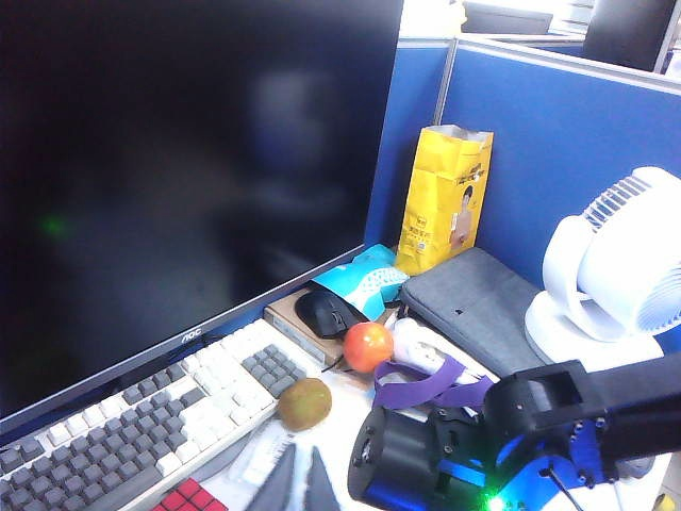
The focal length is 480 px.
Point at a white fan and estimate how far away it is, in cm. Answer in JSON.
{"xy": [611, 295], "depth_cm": 64.6}
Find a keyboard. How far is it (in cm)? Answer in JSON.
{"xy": [112, 457], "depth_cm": 53.0}
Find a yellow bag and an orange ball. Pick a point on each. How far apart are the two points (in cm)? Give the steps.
Yellow bag: pixel (450, 170), depth ≈ 84.0 cm
Orange ball: pixel (367, 346), depth ≈ 70.6 cm
Offset across the image ≈ 31.8 cm
Depth offset = 84.0 - 70.6 = 13.4 cm
Distance = sqrt(offset across the image^2 + depth offset^2) = sqrt(31.8^2 + 13.4^2) = 34.5 cm
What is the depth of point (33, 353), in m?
0.385
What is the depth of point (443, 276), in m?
0.852
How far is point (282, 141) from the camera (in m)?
0.502
